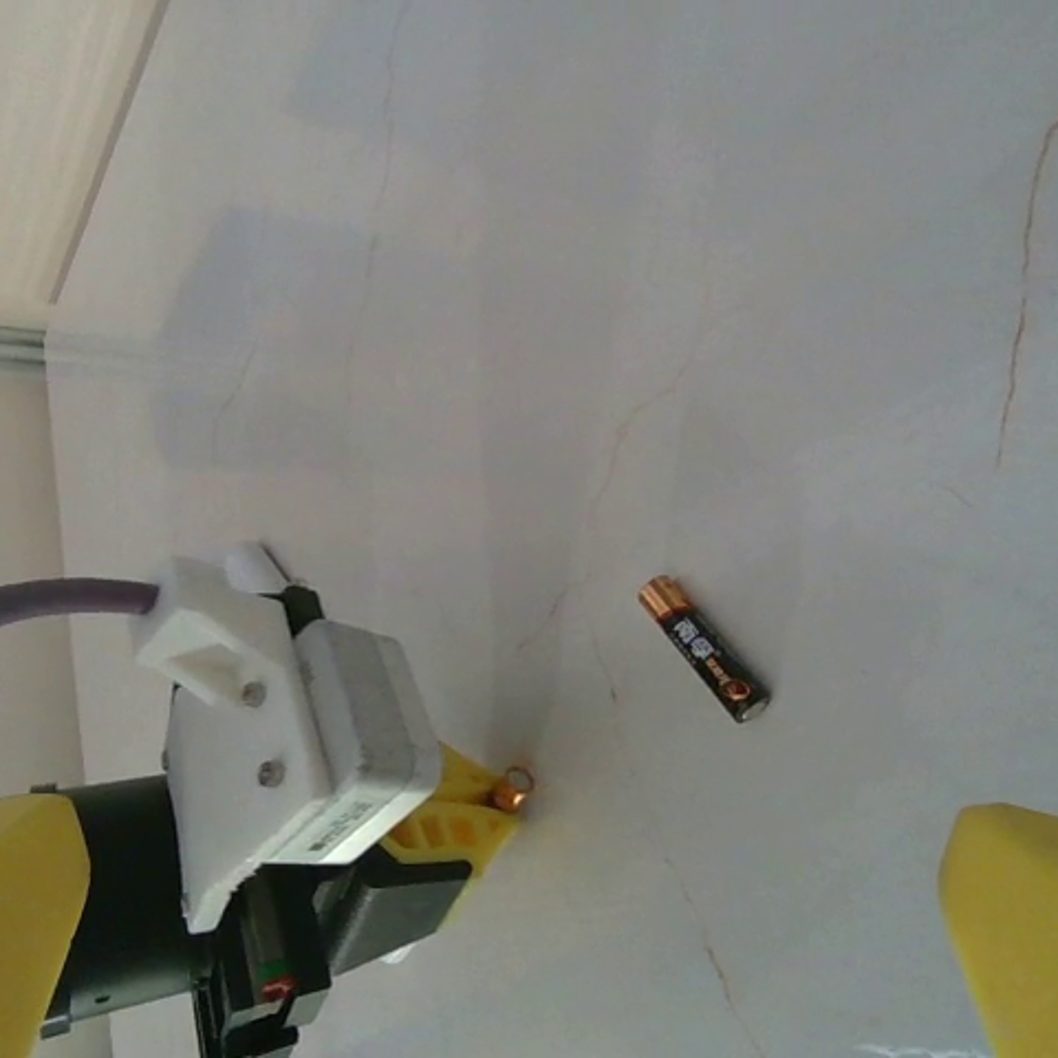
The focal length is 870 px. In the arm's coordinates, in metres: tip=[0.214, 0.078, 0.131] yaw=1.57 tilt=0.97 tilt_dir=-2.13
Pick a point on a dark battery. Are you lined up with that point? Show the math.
Dark battery: at (668, 605)
Spot straight below the gripper: (992, 697)
Gap right in the image ≈ -0.077 m
Gap up in the image ≈ 0.013 m
Image right, in the arm's axes = (cos(yaw), sin(yaw)) = (cos(1.57), sin(1.57)) = (0.001, 1.000)
Image up, in the arm's axes = (-sin(yaw), cos(yaw)) = (-1.000, 0.001)
Move = gap right × image right + gap up × image up = -0.077 × (0.001, 1.000) + 0.013 × (-1.000, 0.001) = (-0.013, -0.077) m
New position = tip + move = (0.214, 0.078) + (-0.013, -0.077) = (0.201, 0.001) m
Distance to move = √((-0.013)² + (-0.077)²) = 0.078 m
Lined up (within 0.02 m)? 0.078 ≥ 0.02, so no
